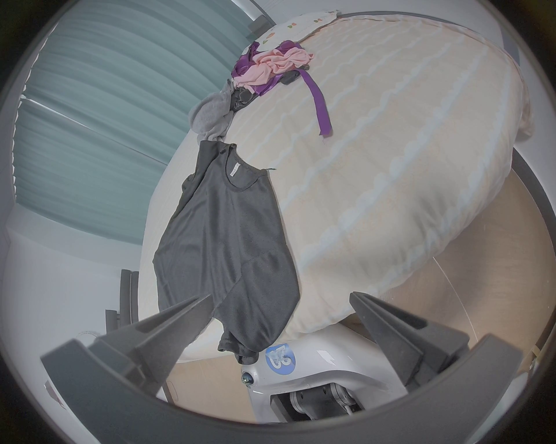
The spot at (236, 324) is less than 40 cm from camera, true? yes
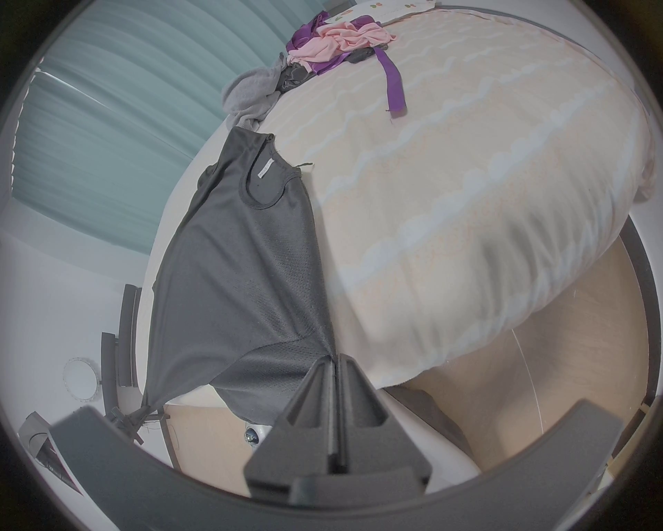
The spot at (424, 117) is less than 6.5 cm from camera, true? no
